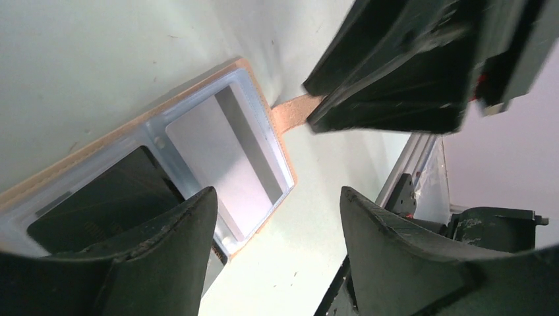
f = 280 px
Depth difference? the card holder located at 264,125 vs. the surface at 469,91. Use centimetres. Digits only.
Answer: 6.9
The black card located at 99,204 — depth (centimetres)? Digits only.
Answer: 11.4
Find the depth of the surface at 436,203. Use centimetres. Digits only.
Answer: 54.7
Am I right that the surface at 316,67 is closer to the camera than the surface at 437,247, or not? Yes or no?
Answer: No
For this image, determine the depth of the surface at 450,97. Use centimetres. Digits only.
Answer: 13.0
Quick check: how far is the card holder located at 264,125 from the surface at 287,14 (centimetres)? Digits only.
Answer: 9.2
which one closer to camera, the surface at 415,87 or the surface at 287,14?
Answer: surface at 415,87
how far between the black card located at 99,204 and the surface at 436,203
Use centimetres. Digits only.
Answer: 57.7
